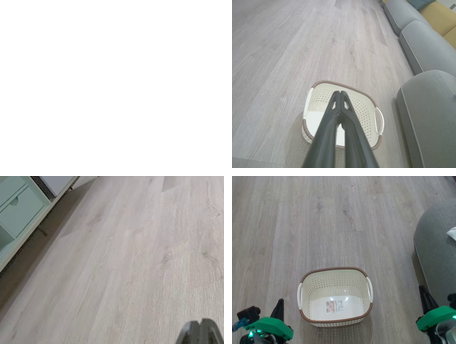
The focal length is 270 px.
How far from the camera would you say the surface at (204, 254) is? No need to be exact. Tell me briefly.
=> Somewhere near 1.0 m.
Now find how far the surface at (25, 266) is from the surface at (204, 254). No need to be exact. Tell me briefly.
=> Close to 1.4 m.
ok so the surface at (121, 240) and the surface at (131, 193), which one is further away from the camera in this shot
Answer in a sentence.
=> The surface at (131, 193) is farther.
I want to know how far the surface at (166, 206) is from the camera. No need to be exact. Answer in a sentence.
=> That's 1.5 m.
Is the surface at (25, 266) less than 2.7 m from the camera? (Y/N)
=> Y
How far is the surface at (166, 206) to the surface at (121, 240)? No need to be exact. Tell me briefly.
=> approx 0.3 m
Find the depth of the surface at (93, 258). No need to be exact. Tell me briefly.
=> Approximately 1.5 m.
